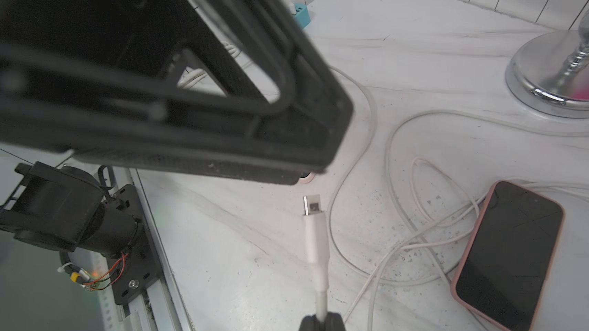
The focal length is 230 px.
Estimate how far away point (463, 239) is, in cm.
27.5
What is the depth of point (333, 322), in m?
0.086
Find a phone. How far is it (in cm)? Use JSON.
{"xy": [503, 267], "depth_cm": 24.4}
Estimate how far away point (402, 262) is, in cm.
27.9
